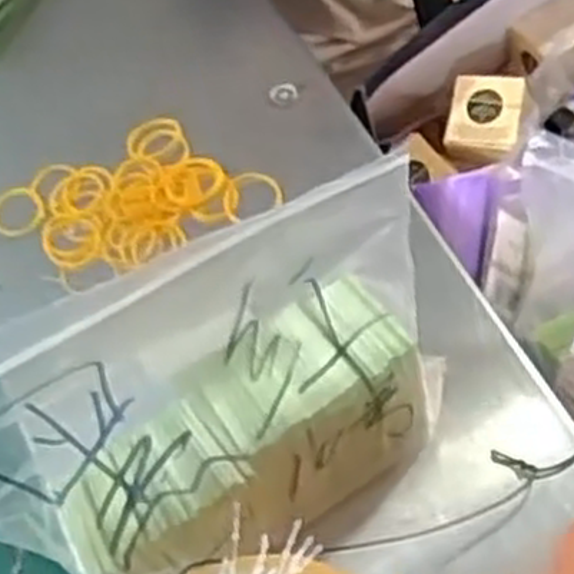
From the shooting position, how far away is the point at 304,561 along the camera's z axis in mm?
385

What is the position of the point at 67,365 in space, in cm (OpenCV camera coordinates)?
(-7.7, 2.8, 39.6)

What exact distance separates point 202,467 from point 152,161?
253mm

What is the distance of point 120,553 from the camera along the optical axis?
440mm

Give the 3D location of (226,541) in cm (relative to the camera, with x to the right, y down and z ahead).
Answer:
(-2.6, 11.1, 47.6)

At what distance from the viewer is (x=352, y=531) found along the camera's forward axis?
519mm

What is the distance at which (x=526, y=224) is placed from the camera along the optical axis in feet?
2.182

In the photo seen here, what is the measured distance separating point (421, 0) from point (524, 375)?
0.458m

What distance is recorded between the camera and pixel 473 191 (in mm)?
636

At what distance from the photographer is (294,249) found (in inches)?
16.43

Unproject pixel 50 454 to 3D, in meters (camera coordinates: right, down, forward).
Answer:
(-0.089, 0.064, 0.423)

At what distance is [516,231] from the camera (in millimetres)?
661

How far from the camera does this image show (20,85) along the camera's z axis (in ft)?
2.426

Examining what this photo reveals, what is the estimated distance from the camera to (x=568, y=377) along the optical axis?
23.10 inches
